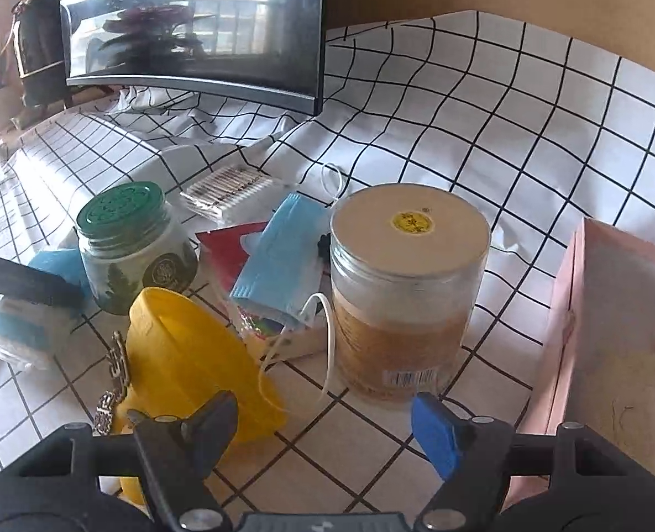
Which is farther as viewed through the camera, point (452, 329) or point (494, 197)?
point (494, 197)

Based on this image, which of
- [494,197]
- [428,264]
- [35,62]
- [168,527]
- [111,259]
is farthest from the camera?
[35,62]

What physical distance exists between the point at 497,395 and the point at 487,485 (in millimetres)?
207

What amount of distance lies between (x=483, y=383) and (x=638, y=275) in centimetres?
15.3

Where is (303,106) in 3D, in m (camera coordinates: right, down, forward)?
(-0.021, -0.141, 0.345)

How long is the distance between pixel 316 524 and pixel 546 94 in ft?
1.222

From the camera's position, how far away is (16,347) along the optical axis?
22.5cm

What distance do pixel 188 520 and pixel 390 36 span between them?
43.7 centimetres

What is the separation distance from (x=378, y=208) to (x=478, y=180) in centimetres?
17.4

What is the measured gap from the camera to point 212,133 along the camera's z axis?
538 millimetres

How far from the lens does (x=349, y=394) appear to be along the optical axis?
0.256m

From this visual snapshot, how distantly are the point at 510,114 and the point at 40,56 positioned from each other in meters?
0.923

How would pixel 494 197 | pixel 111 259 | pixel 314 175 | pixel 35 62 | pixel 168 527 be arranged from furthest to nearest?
1. pixel 35 62
2. pixel 314 175
3. pixel 494 197
4. pixel 111 259
5. pixel 168 527

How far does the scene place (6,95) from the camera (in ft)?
2.411

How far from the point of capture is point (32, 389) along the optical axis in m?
0.246

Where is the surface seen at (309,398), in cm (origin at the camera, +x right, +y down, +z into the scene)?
(-1.2, 8.5, 25.8)

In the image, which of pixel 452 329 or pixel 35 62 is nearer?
pixel 452 329

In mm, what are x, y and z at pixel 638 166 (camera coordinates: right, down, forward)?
(256, -90, 264)

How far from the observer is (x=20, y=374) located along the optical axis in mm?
254

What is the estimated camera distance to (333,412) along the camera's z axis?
249mm

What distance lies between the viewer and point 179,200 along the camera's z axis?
0.425 m

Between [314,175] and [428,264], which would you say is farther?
[314,175]

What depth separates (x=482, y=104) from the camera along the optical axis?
338mm
